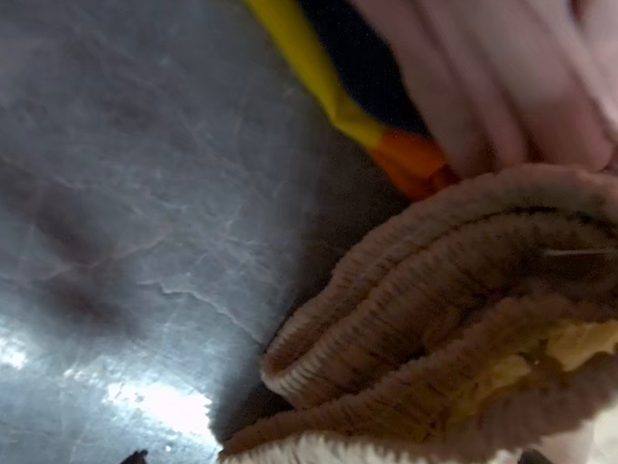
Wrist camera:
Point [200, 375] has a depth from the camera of 0.132 m.
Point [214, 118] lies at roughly 0.113 m from the camera.
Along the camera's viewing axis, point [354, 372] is 0.121 m out.
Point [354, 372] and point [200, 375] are 0.053 m apart.
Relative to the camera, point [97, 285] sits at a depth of 0.112 m.
